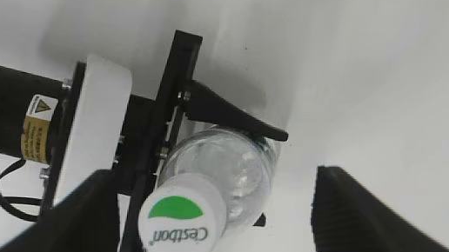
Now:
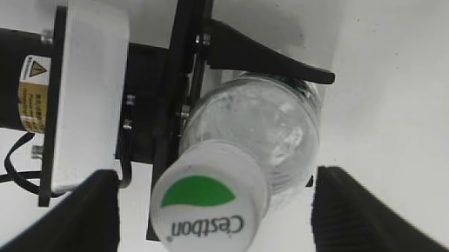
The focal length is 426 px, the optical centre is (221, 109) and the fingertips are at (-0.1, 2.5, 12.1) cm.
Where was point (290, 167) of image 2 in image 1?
[246, 203]
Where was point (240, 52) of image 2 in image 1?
[213, 108]
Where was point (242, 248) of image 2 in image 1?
out of view
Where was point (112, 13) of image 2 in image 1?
[121, 71]
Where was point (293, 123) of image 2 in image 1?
[252, 170]
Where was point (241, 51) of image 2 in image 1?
[214, 108]
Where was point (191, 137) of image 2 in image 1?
[169, 173]
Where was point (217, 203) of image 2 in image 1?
[189, 217]
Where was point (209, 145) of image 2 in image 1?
[185, 176]
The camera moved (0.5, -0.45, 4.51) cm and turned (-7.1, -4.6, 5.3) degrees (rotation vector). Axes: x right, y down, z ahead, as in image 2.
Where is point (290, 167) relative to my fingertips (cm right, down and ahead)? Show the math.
In image 1: (246, 203)
Lens distortion: small
Without the rotation = (246, 203) rotated by (7.1, 4.6, -5.3) degrees = (286, 145)
Parallax in y = 145 − 167 = -22 px
Pixels from centre = 145 − 109 = 36 px
Depth = (focal length × move down − pixels from centre × move ahead) ÷ parallax = (426 × (-0.45) − 36 × 4.51) ÷ (-22) = (-191.7 − 162.36) ÷ (-22) = -354.06 ÷ (-22) = 16.1 cm
Right of the camera = (x − centre x) × depth ÷ focal length = (290 − 221) × 16.1 ÷ 426 = 2.6 cm
Down from the camera = (y − centre y) × depth ÷ focal length = (167 − 109) × 16.1 ÷ 426 = 2.2 cm
From the fingertips = (right, down, depth) − fingertips = (2.6, 2.2, 16.1) − (-0.1, 2.5, 12.1) = (2.7, -0.3, 4.0) cm
Would closing now pinch that exact spot? no
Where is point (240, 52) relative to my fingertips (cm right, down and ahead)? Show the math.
In image 1: (213, 108)
Lens distortion: small
Without the rotation = (213, 108) rotated by (7.1, 4.6, -5.3) degrees = (245, 54)
Parallax in x = 245 − 240 = 5 px, too small to triangulate
Depth ≈ 21.2 cm
Right of the camera = (x − centre x) × depth ÷ focal length = (240 − 221) × 21.2 ÷ 426 = 0.9 cm
Down from the camera = (y − centre y) × depth ÷ focal length = (52 − 109) × 21.2 ÷ 426 = -2.8 cm
From the fingertips = (right, down, depth) − fingertips = (0.9, -2.8, 21.2) − (-0.1, 2.5, 12.1) = (1.0, -5.3, 9.1) cm
Would closing now pinch that exact spot? no
